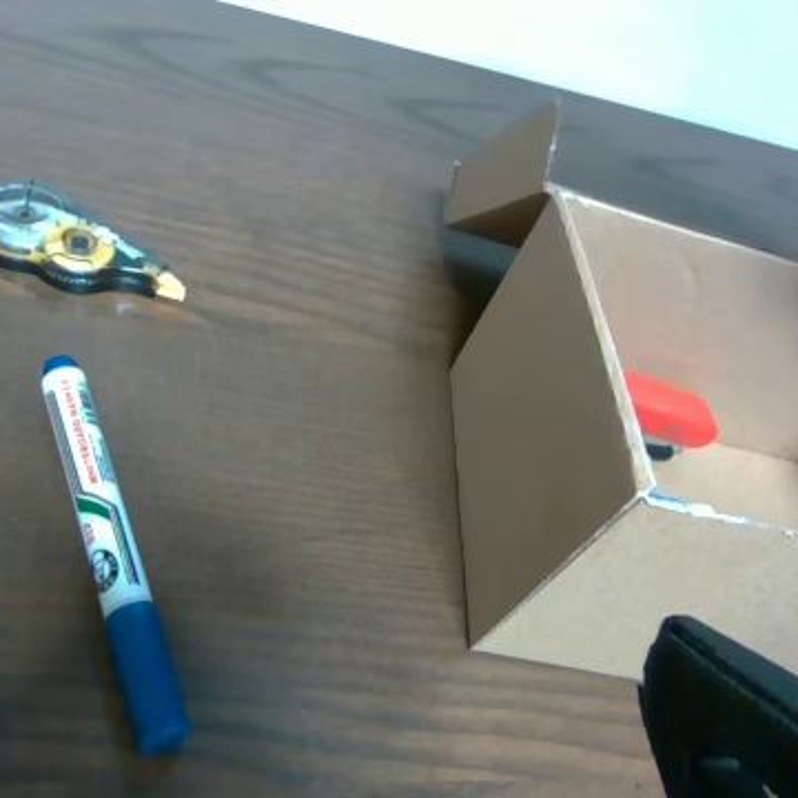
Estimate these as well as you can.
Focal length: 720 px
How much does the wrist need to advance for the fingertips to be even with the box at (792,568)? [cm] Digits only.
7.7
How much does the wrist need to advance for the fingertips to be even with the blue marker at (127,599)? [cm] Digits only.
9.0
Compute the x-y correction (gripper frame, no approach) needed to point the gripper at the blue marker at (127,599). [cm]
5.1 to the left; 7.1 down
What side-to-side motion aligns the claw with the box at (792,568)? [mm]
127 to the right
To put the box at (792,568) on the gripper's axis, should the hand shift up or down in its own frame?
down
